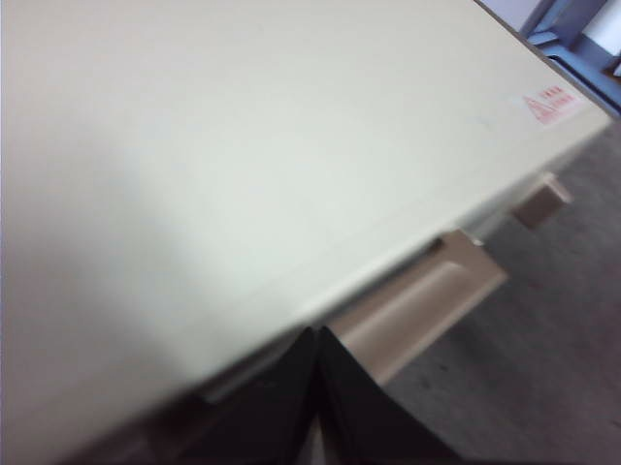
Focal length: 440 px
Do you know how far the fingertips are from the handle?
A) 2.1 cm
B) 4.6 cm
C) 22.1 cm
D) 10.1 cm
B
